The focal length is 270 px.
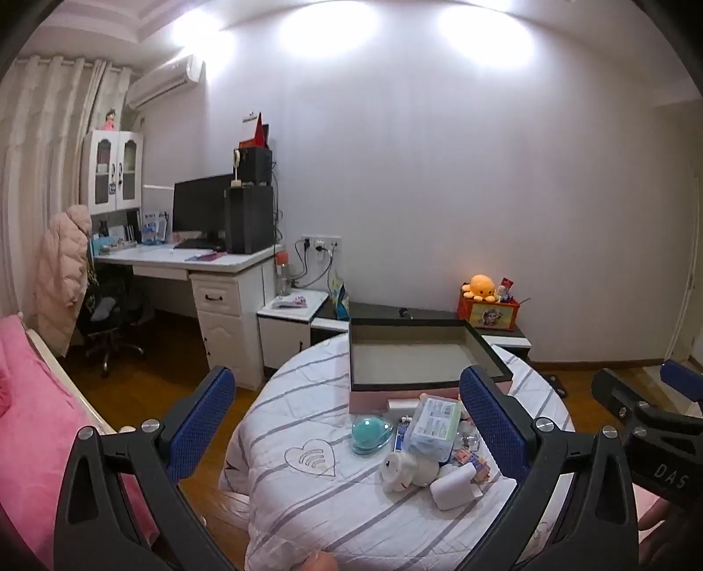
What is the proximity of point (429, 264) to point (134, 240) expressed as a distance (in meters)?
2.390

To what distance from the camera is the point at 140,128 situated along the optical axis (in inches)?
62.88

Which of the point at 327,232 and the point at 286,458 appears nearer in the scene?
the point at 286,458

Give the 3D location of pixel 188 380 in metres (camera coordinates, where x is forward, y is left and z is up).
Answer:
(1.386, 0.956, -0.557)

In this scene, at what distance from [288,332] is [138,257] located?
1.121 m

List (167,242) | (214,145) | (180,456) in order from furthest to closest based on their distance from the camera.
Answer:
(167,242), (214,145), (180,456)

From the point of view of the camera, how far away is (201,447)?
0.072 m

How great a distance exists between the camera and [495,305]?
1.275 meters

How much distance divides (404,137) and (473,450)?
58.64 inches

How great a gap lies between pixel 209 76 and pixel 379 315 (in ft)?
7.000

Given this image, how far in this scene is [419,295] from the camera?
156.7 cm

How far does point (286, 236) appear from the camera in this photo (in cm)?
162.6

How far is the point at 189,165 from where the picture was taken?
5.321 feet

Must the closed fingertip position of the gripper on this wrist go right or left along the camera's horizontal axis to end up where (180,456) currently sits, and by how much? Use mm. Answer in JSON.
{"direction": "left", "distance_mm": 49}

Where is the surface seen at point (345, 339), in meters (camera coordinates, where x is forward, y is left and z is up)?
(0.613, 0.000, -0.115)

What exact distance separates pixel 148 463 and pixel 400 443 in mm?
339

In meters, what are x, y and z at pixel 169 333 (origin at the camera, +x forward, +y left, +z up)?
(1.876, 1.443, -0.362)

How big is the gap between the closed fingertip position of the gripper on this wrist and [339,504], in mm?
232

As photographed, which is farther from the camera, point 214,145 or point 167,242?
point 167,242

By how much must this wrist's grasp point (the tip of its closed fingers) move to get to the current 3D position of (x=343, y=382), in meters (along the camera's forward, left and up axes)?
(0.332, 0.002, -0.132)

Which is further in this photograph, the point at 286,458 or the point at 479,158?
the point at 479,158

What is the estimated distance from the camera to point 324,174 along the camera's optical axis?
57.84 inches

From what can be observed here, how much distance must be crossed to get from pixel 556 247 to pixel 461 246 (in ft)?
2.192

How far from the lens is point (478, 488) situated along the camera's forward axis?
0.755ft

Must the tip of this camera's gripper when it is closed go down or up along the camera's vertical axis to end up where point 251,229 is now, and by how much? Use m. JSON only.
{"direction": "up", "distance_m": 0.345}

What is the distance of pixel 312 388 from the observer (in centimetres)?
43.9

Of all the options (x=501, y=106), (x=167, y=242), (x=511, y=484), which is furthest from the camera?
(x=167, y=242)
